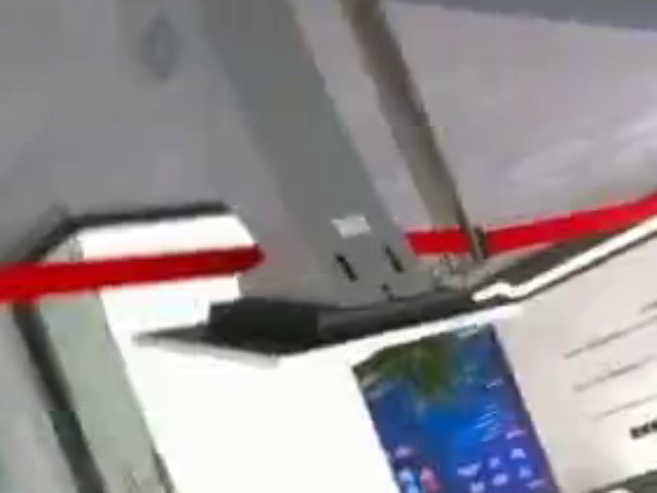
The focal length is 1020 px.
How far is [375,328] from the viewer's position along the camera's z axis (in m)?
1.209

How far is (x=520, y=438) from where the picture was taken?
5261 millimetres

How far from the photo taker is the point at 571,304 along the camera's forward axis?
524.3 cm

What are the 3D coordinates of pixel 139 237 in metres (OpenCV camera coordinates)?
(-0.526, -0.020, 3.017)

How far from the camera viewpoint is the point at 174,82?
1.428m

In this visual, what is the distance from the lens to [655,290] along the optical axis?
195.23 inches

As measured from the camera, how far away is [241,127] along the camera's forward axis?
4.339ft

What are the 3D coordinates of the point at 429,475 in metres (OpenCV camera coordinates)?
(0.565, 1.278, 5.549)

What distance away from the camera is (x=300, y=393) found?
3.168 metres

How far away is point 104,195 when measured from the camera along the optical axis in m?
2.882

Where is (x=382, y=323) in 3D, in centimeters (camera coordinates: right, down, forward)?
(6.7, 9.3, 121.9)

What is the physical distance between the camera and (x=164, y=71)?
1.438m
